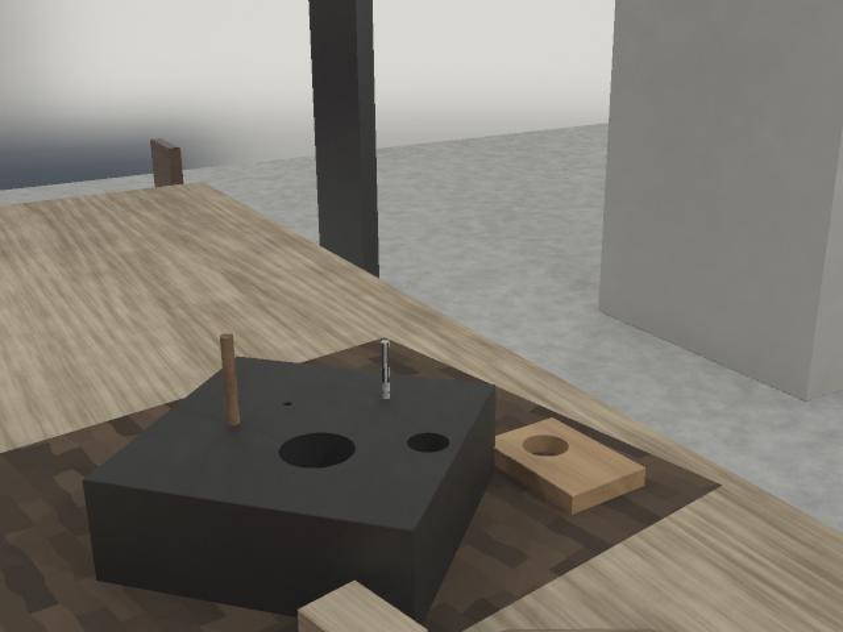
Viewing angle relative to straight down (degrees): 70 degrees
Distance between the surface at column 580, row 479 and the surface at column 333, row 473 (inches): 6.6 in
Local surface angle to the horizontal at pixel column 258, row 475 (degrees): 0 degrees
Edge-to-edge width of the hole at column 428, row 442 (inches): 0.9 in
